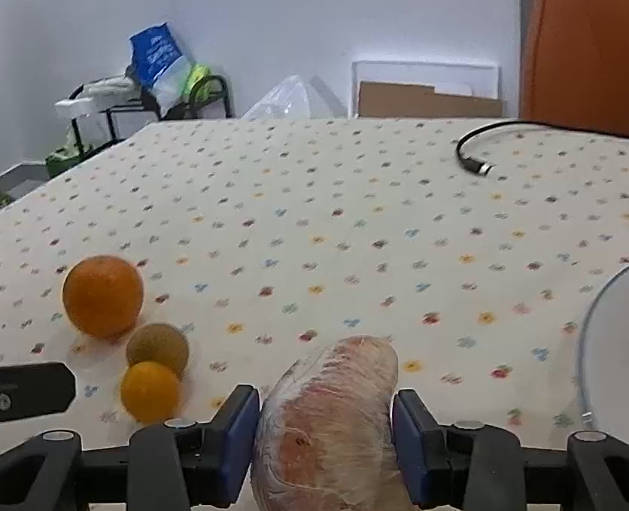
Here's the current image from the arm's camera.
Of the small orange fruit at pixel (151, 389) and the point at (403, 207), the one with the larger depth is the point at (403, 207).
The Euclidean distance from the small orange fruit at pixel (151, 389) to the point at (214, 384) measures 1.3 inches.
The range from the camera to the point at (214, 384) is 9.2 inches.
